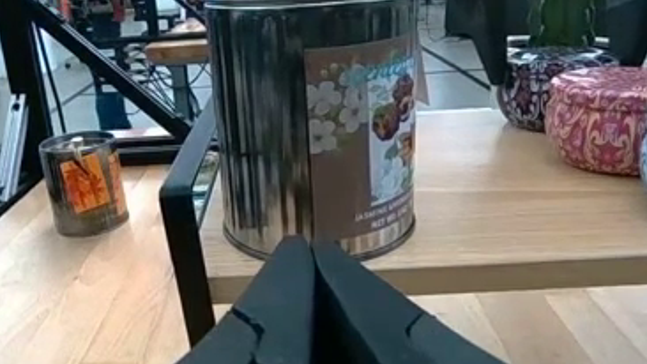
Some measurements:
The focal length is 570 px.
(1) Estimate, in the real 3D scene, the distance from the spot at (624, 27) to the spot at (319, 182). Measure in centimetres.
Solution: 26.0 centimetres
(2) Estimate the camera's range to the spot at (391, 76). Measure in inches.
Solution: 7.1 inches
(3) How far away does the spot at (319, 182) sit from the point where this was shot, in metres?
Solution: 0.186 metres
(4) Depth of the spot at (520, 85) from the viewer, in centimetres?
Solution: 34.6 centimetres
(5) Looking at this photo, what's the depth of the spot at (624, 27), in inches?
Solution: 13.9 inches
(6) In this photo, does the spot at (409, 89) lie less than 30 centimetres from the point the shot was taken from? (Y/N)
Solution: Y
